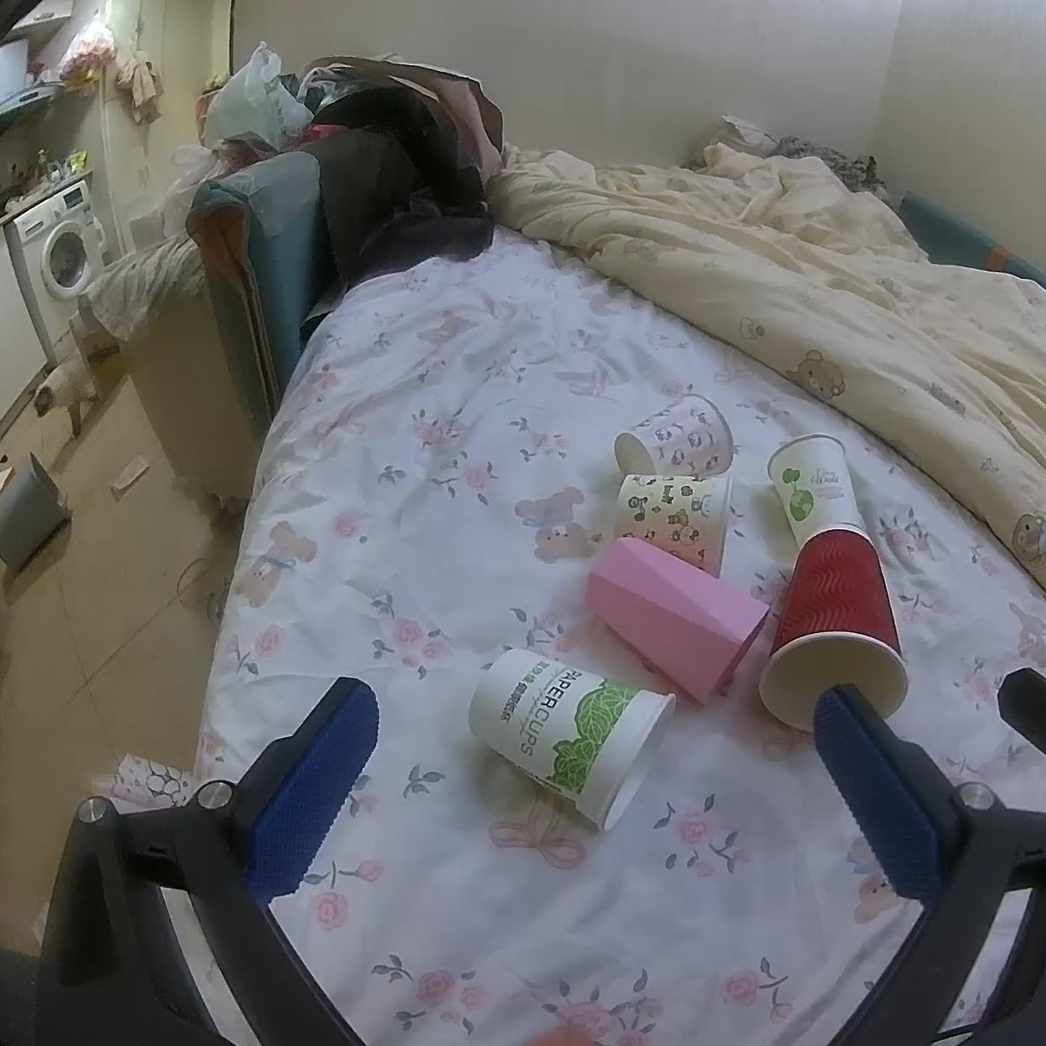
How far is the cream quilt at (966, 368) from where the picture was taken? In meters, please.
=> Approximately 0.52 meters
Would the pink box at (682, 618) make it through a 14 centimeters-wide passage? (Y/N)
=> Y
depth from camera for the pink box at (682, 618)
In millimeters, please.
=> Approximately 267 millimeters
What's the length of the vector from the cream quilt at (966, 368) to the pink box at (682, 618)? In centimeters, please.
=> Approximately 58 centimeters
